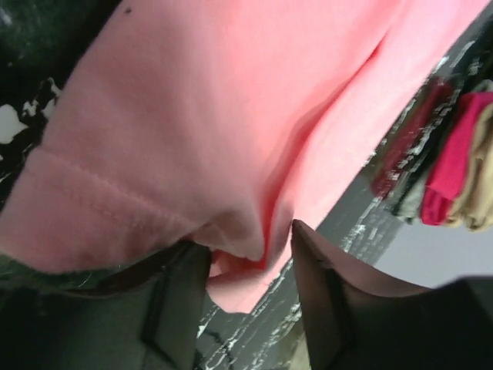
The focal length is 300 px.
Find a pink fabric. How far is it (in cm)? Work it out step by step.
Position in the image: (445, 181)
Opposite edges: (441, 151), (469, 162)
Span in the image = √((469 − 441)² + (162 − 151)²) = 30 px
True span ≈ 4.4 cm
Depth = focal length × true span ÷ span in the image = 300 × 4.4 ÷ 30 = 44.0 cm
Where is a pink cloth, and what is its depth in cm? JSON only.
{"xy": [211, 121], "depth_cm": 10.1}
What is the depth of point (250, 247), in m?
0.136
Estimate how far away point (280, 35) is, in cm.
11.0
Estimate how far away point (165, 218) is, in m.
0.103
